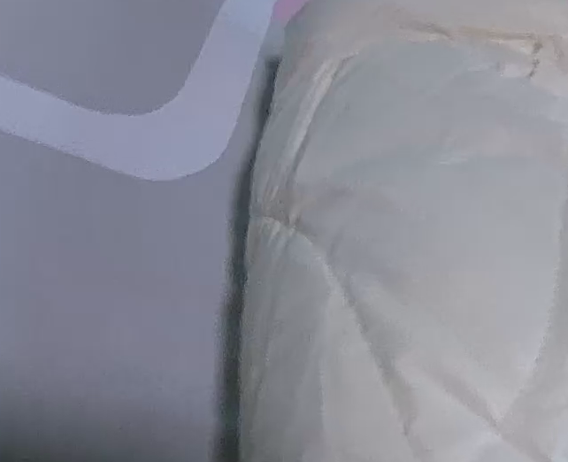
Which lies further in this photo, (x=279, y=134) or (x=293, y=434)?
(x=279, y=134)

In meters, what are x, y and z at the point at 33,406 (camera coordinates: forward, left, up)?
(0.142, 0.060, -0.038)

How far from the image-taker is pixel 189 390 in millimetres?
167

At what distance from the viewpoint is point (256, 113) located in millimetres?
242

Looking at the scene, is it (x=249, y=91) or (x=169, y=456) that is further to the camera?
(x=249, y=91)

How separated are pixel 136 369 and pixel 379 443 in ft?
0.223

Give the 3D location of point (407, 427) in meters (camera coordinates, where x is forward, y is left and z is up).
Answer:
(0.126, -0.024, -0.039)

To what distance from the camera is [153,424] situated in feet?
0.512

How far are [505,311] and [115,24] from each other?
0.558 feet

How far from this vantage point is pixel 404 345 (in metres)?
0.136

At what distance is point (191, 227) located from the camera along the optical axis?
19.7 cm

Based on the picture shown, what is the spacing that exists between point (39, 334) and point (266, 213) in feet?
0.220

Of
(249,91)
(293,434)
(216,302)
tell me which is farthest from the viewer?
(249,91)

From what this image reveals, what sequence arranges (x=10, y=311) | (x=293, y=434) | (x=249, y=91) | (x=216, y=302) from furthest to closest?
(x=249, y=91) > (x=216, y=302) > (x=10, y=311) > (x=293, y=434)

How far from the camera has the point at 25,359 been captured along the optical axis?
148mm

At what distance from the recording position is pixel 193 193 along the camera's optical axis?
8.05 inches

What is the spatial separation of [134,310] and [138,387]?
0.84 inches

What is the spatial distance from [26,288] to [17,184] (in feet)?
0.105

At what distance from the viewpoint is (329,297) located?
0.147 m

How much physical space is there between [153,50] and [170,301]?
10.0 cm

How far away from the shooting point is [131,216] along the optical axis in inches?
7.38

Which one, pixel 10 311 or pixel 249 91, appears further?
pixel 249 91

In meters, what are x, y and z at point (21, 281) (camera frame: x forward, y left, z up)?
(0.158, 0.067, -0.010)
